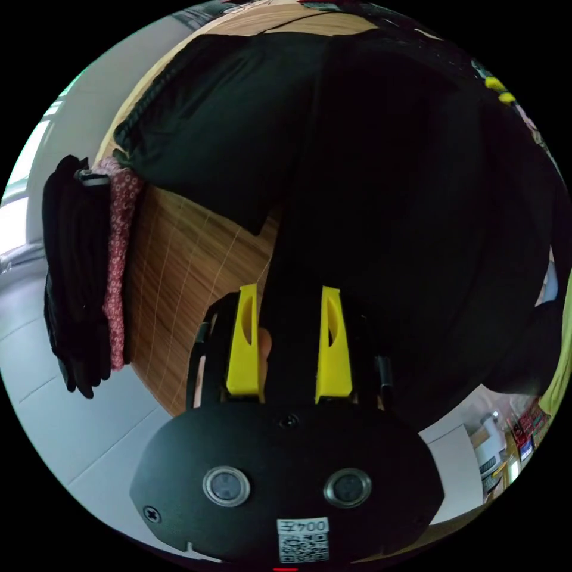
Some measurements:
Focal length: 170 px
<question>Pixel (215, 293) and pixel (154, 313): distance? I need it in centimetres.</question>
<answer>Looks like 29.2 cm.</answer>
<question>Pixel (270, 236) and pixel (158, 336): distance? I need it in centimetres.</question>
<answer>Looks like 49.1 cm.</answer>
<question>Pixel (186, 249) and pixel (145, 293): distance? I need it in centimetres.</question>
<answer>Looks like 26.2 cm.</answer>
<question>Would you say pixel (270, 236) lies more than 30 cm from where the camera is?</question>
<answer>No</answer>
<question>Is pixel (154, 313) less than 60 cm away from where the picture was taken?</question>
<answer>Yes</answer>
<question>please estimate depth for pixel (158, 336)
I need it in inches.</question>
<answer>Roughly 17.2 in.</answer>
